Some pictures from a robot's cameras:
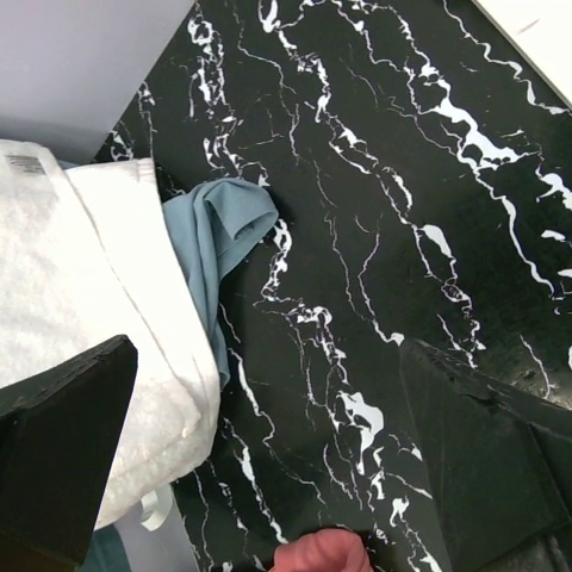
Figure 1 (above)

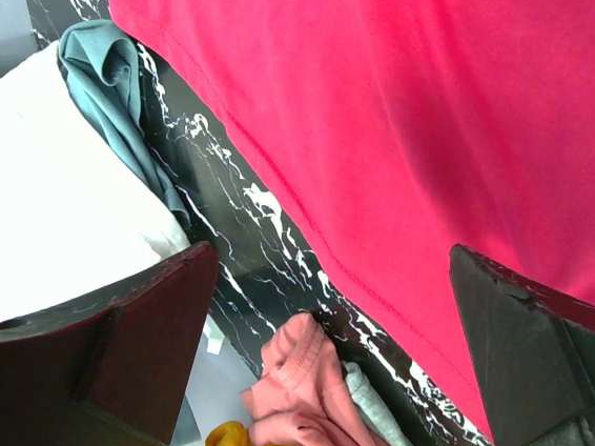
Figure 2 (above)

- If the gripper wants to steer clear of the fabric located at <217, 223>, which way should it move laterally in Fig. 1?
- right
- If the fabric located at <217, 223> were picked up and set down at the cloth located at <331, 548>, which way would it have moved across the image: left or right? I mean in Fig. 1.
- right
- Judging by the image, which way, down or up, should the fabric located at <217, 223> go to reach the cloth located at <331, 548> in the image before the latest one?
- down
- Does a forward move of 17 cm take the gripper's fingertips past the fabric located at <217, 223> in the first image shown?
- nope
